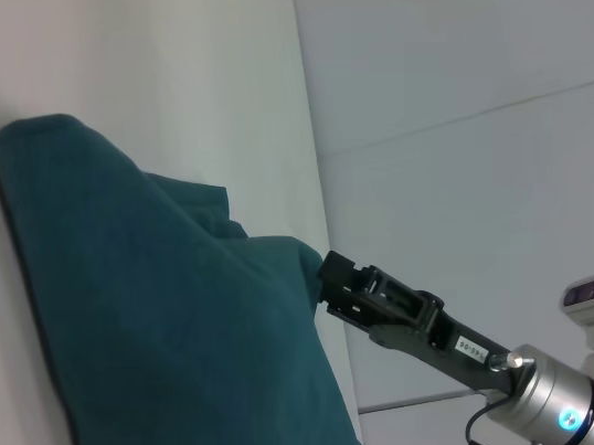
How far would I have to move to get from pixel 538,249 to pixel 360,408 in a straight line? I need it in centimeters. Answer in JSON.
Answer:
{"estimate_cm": 29.4}
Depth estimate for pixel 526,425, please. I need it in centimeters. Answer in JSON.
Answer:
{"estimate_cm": 44.0}
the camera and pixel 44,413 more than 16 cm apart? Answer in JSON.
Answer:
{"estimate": true}
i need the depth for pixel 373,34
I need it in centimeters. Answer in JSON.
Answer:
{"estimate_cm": 102.1}
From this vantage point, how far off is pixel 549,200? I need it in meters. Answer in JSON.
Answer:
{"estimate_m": 0.838}
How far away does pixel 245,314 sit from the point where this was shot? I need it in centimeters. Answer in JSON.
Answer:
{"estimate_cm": 27.7}
